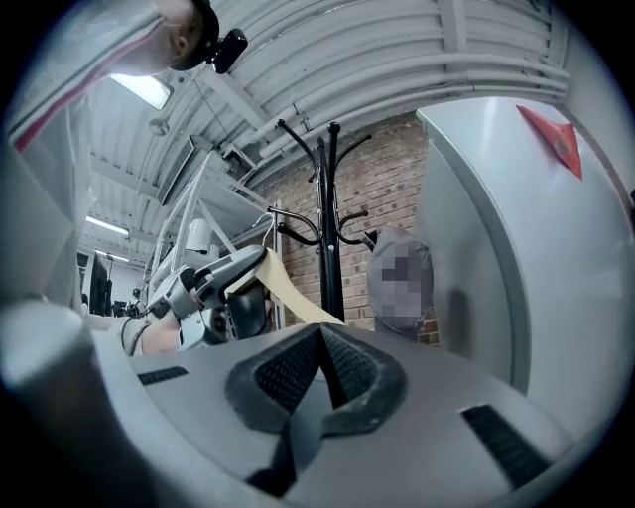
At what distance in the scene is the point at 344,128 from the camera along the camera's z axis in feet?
3.639

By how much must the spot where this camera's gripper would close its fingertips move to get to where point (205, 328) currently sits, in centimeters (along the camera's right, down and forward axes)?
(-10.4, 2.3, 1.1)

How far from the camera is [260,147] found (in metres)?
1.297

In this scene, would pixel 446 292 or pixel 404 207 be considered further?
pixel 404 207

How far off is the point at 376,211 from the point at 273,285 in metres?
0.815

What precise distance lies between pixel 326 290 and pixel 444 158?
1.241ft

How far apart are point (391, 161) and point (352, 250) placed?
671 mm

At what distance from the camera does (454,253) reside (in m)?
0.293

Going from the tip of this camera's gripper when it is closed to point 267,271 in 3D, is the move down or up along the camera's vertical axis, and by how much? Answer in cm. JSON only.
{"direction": "up", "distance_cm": 2.6}

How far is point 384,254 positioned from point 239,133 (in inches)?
75.29

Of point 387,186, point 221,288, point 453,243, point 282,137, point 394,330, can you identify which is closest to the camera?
point 221,288

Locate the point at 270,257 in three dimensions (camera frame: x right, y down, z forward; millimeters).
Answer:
(-68, 8, 203)

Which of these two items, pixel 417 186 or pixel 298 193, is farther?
pixel 298 193

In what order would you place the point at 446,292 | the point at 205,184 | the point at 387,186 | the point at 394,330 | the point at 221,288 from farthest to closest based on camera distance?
the point at 387,186, the point at 205,184, the point at 446,292, the point at 394,330, the point at 221,288

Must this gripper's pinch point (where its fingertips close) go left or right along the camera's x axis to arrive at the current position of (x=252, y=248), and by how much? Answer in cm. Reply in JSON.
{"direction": "left", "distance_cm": 8.6}

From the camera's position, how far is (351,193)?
954mm

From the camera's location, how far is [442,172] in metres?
0.248

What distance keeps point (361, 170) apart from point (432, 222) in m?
0.749

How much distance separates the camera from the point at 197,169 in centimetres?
124.5

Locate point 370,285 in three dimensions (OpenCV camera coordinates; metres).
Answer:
(0.087, 0.057, 0.246)

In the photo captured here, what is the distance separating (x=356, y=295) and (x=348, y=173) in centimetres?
83.6

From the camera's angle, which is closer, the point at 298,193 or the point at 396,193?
the point at 396,193

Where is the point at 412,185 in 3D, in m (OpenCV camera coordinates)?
(0.553, -0.398, 0.772)

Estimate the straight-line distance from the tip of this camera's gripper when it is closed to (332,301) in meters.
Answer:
0.234

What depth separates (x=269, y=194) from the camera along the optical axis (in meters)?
1.391

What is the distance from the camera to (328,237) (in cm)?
35.1

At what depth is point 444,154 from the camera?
211mm
